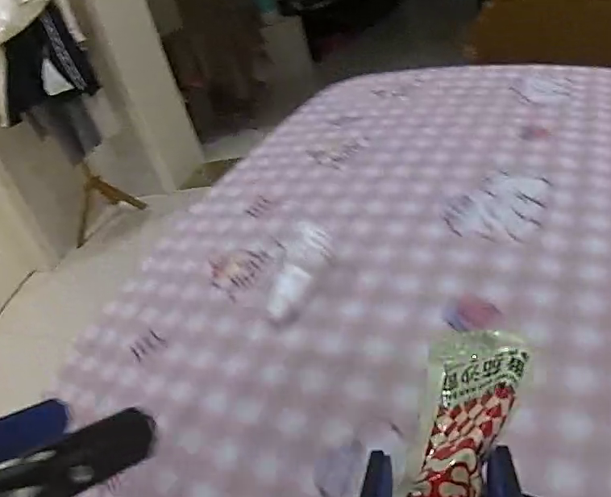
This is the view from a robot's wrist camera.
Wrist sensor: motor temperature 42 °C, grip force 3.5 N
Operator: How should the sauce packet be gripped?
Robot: Gently, without squeezing it open.
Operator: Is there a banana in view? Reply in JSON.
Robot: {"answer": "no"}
Operator: the depth at the bottle near (x=297, y=273)?
Robot: 284 millimeters
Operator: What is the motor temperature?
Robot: The motor temperature is 42 °C.
Operator: Point (x=82, y=35) — depth?
Robot: 1917 millimeters
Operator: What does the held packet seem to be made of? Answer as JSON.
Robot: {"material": "plastic"}
